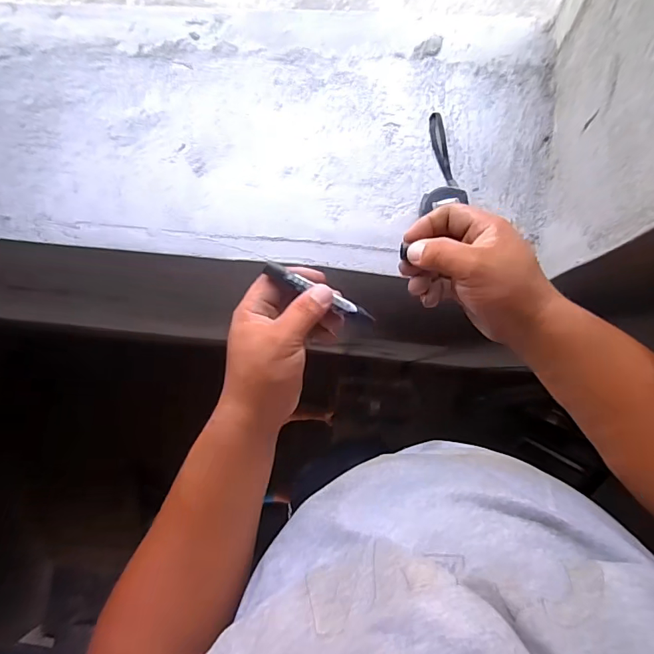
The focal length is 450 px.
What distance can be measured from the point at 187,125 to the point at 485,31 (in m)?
0.44

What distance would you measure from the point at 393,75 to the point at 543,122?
0.21 m

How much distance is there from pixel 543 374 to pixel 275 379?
8.75 inches

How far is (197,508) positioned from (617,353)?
341mm

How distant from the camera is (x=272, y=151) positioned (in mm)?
626

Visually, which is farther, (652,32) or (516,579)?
(652,32)

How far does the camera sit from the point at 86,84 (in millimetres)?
662

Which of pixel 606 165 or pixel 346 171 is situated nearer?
pixel 606 165

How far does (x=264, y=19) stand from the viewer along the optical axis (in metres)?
0.66

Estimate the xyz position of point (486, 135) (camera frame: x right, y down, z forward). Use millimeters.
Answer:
(216, -258, 607)

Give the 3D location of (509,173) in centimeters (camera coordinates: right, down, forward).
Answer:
(24.2, -20.4, 59.6)

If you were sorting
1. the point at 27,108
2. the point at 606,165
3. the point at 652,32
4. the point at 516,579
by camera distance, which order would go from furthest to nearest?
the point at 27,108 → the point at 606,165 → the point at 652,32 → the point at 516,579

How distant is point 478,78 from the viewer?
0.62 metres

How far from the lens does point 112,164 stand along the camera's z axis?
0.64 m

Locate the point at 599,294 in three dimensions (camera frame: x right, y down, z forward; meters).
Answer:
(0.370, -0.045, 0.611)

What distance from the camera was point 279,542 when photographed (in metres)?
0.39

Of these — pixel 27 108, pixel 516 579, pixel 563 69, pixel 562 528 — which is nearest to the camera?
pixel 516 579

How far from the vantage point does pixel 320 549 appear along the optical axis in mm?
367

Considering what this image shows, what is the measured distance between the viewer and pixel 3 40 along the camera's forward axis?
683 mm

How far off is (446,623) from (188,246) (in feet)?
1.73

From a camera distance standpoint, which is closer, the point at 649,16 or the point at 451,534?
the point at 451,534

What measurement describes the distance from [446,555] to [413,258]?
0.23 meters

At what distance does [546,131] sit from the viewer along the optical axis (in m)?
0.59
